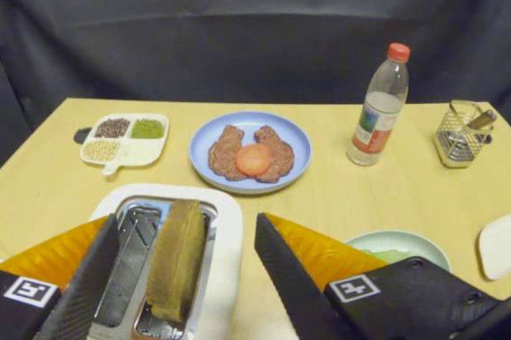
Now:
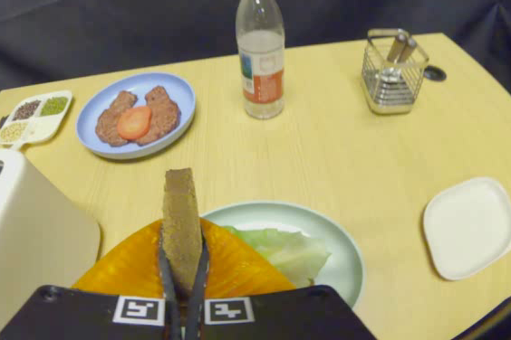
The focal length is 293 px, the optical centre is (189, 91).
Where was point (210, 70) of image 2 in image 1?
[305, 116]
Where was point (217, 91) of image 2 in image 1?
[319, 137]
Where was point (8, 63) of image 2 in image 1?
[77, 71]
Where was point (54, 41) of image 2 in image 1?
[141, 58]
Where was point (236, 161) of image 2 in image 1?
[350, 201]
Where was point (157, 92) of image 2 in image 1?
[266, 132]
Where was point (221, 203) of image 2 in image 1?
[347, 233]
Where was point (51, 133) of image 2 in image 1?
[153, 158]
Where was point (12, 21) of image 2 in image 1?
[97, 28]
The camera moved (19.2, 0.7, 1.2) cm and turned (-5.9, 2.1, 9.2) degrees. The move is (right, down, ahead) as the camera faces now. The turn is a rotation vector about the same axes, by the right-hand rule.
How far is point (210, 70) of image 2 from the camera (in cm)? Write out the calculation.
In image 1: (305, 116)
Lens distortion: too large to triangulate
Estimated depth: about 59.6 cm
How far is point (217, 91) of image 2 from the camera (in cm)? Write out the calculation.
In image 1: (319, 137)
Lens distortion: too large to triangulate
Estimated depth: about 52.4 cm
